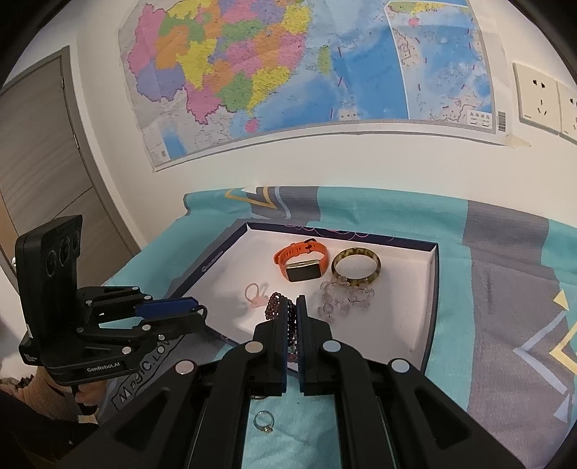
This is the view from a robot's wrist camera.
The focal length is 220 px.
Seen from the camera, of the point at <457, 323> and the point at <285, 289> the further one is the point at <285, 289>.
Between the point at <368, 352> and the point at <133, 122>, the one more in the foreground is the point at <368, 352>.
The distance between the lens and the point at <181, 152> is 522 millimeters.
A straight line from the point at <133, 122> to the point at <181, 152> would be 314 millimeters long.
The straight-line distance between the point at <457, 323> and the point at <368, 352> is 100 millimeters.
